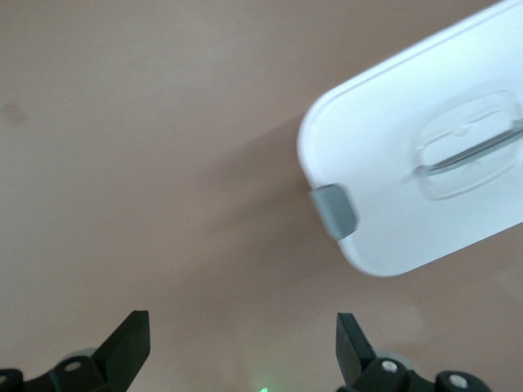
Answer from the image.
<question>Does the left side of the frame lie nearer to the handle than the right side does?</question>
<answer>no</answer>
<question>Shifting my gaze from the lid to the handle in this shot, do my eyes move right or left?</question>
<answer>right</answer>
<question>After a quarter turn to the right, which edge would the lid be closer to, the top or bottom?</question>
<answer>bottom</answer>
